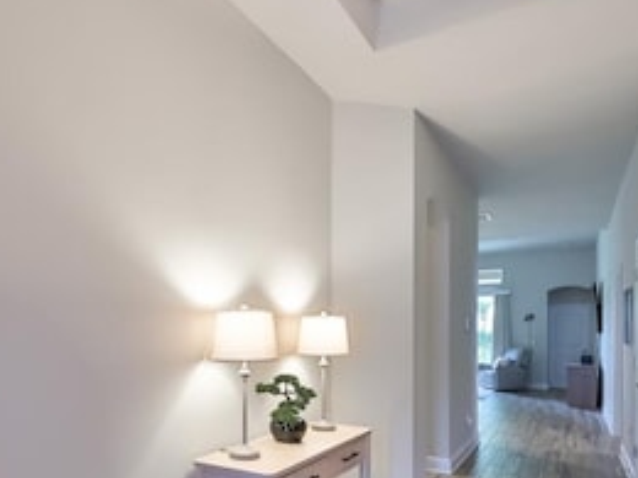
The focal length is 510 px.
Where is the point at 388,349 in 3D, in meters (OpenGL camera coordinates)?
(0.42, -0.77, -3.43)

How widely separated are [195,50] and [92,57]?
0.60 metres

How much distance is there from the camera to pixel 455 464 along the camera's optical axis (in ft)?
14.8

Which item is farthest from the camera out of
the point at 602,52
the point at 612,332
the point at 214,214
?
the point at 612,332

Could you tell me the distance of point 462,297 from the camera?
523cm

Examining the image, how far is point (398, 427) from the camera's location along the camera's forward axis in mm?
3352

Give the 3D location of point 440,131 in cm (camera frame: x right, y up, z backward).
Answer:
(84, 73, -428)

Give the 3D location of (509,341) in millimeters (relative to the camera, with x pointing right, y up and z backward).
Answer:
(3600, -2194, -10605)

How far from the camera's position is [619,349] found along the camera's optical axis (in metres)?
5.95

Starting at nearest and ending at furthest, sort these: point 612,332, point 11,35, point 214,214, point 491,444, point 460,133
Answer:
point 11,35, point 214,214, point 460,133, point 491,444, point 612,332

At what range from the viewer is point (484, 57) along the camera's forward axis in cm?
325

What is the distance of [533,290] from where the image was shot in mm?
10579

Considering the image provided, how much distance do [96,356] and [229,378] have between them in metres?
0.79

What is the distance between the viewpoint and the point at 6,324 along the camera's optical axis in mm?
1334

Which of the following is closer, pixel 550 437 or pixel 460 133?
pixel 460 133

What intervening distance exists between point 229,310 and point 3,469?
1173 millimetres

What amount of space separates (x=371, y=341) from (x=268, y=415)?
107 centimetres

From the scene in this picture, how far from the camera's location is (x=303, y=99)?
3.26m

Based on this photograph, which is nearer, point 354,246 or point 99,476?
point 99,476

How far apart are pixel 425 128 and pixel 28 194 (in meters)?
3.11

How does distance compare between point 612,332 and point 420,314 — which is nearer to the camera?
point 420,314

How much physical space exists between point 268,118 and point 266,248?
2.25 ft

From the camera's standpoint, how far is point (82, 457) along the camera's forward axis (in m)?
1.48
